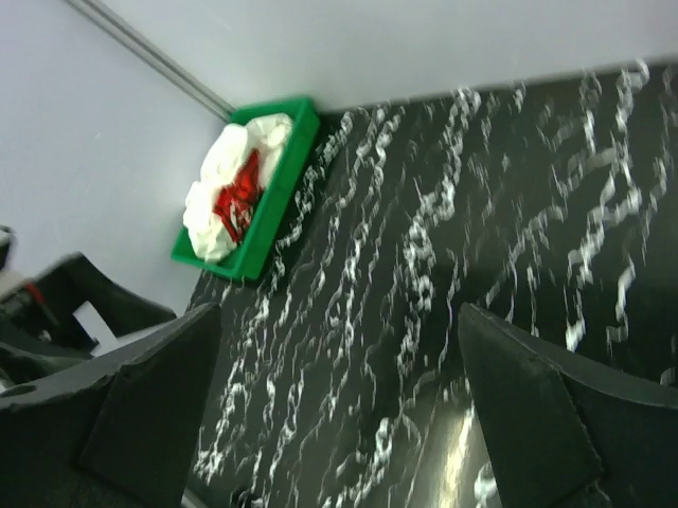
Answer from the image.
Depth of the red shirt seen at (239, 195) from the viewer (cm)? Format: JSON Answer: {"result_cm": 78.9}
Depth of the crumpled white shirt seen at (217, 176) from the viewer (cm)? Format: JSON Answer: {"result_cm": 82.1}
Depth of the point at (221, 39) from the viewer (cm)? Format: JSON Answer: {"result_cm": 71.0}
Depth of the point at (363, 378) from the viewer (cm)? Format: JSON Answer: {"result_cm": 56.0}
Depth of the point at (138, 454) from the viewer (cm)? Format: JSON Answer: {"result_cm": 8.9}
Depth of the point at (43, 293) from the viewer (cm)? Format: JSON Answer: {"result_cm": 38.5}
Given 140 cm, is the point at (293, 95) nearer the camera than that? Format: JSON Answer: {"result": true}
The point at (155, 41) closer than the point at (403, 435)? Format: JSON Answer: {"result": false}
